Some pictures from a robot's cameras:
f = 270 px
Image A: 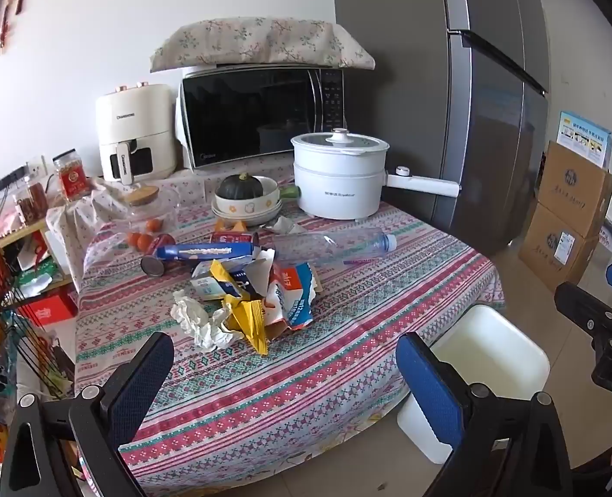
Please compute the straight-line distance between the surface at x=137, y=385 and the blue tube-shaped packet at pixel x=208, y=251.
34.5 centimeters.
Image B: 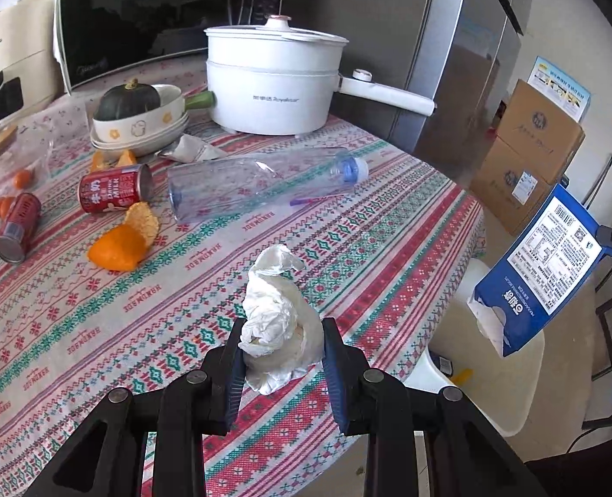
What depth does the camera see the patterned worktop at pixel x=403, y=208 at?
33.2 centimeters.
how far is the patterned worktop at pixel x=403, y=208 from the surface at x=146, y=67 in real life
52.6 centimeters.
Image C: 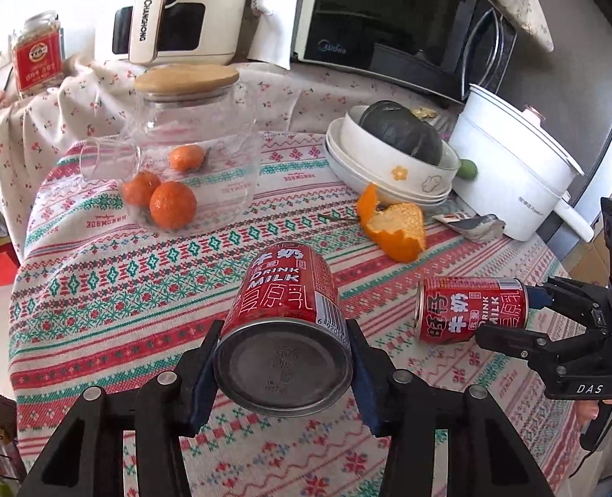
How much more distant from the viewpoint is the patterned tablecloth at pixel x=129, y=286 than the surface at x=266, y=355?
7.5 centimeters.
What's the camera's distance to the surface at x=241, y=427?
12.2 centimeters.
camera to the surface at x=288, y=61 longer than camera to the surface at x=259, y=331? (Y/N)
Y.
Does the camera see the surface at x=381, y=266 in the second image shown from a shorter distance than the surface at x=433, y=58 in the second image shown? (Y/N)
Y.
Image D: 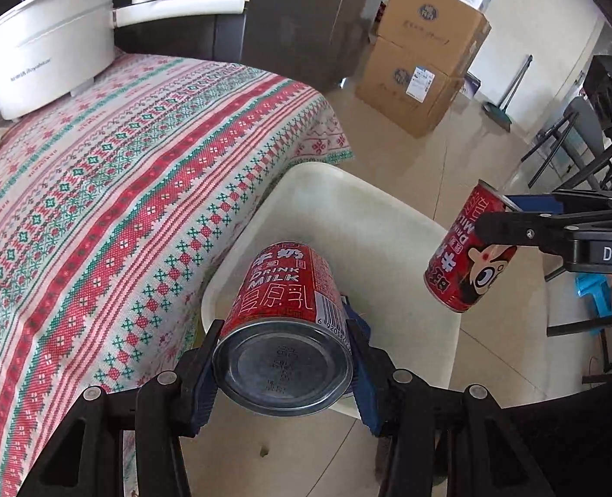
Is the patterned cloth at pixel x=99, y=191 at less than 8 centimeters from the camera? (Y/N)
N.
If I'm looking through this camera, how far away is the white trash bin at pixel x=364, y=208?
29.3 centimeters.
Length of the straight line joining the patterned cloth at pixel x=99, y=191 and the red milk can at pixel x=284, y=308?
16.3 centimeters.
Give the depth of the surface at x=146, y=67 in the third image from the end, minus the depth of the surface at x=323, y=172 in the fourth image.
9.2 centimeters.
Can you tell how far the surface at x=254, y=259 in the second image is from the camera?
24.1 centimeters.
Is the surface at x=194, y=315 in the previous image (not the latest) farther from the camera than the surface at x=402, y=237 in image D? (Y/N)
N.
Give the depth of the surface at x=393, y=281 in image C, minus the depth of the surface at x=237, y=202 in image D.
5.2 centimeters.
